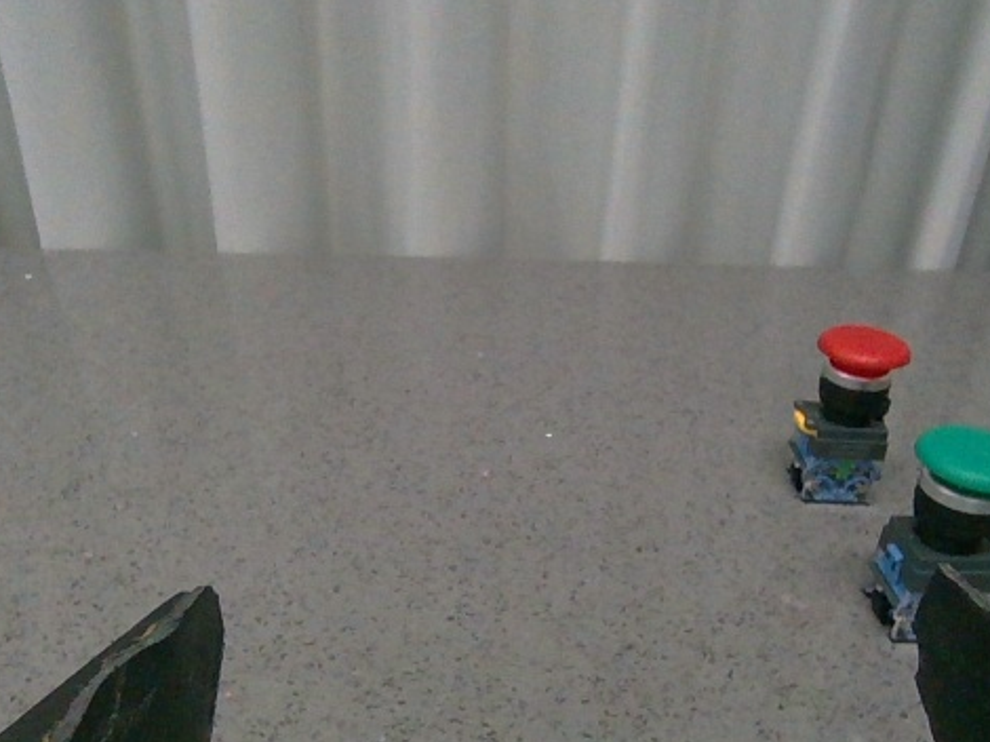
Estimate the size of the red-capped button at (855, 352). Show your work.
Physical size ≈ 3.6 cm
Endpoints: (822, 352), (908, 352)
Size in the image = 908 − 822 = 86 px
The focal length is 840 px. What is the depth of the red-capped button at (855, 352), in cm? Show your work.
Depth = focal length × physical size / size in the image = 840 × 3.6 / 86 = 35.2 cm
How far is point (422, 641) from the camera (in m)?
0.307
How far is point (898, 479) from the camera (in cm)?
40.7
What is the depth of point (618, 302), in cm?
61.4
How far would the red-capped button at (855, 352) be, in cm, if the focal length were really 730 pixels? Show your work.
Depth = focal length × physical size / size in the image = 730 × 3.6 / 86 = 30.6 cm
